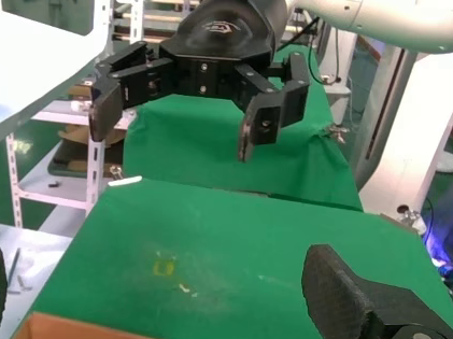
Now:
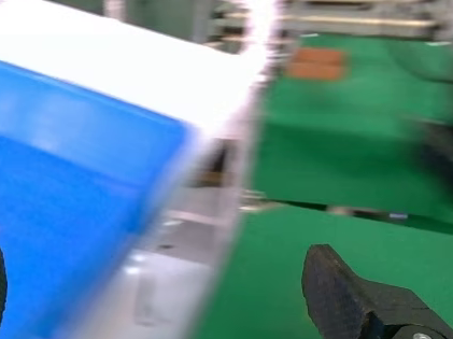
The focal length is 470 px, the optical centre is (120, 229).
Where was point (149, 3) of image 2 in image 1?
[63, 7]
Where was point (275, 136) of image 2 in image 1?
[154, 122]
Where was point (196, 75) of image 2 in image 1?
[42, 51]
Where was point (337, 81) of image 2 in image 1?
hidden
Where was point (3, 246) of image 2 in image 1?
out of view
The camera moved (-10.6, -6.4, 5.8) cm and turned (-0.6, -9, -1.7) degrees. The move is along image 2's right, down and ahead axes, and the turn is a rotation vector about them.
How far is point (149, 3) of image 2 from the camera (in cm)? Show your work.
Match in image 1: (63, 7)
Lens distortion: small
Corrected for the turn = (63, 7) rotated by (0.6, 9, 1.7) degrees = (144, 2)
Disparity in x = 144 - 149 = -5 px, too small to triangulate
Estimated depth ≈ 496.7 cm
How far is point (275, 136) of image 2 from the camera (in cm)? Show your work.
Match in image 1: (154, 122)
Lens distortion: small
Corrected for the turn = (154, 122) rotated by (0.6, 9, 1.7) degrees = (233, 116)
Disparity in x = 233 - 275 = -42 px
Pixels from centre = 233 - 120 = 113 px
Depth = (focal length · move right - pixels from centre · move ahead) / disparity = (470 · (-10.6) - 113 · 5.8) / (-42) = (-4982 - 655.4) / (-42) = -5637.4 / (-42) = 134.2 cm
